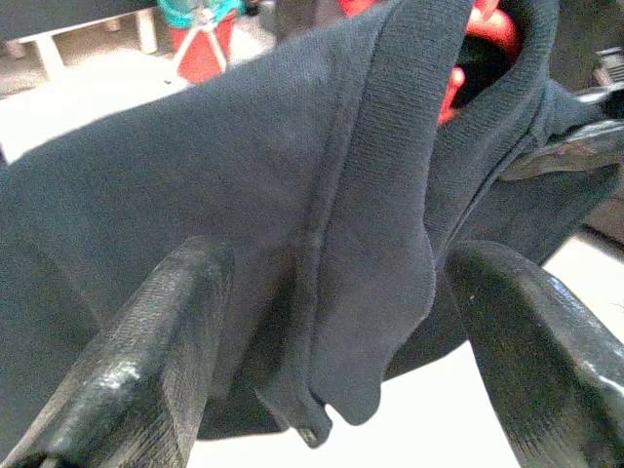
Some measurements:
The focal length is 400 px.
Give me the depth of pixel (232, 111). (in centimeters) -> 11.3 centimetres
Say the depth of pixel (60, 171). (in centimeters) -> 11.6 centimetres
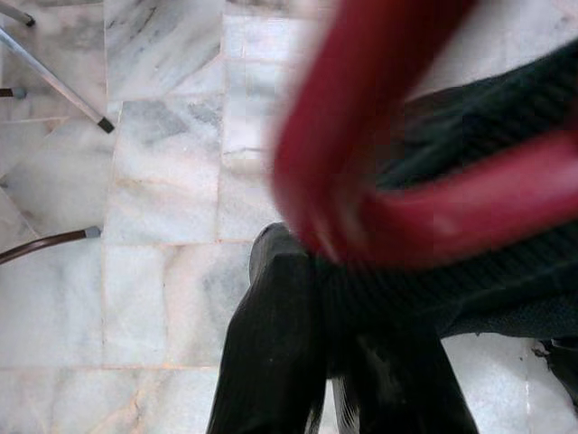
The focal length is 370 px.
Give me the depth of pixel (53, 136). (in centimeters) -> 85.5 centimetres
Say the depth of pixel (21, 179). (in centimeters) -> 84.9 centimetres
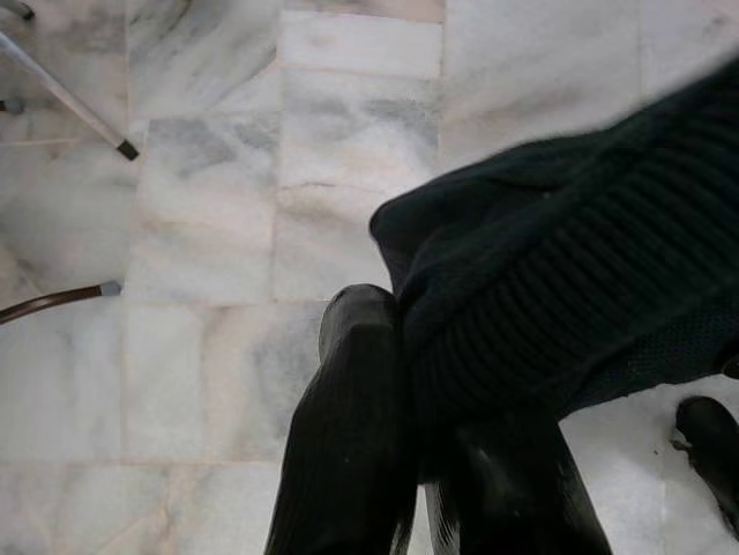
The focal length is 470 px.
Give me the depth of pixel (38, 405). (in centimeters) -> 78.5 centimetres
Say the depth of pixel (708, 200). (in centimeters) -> 6.6 centimetres
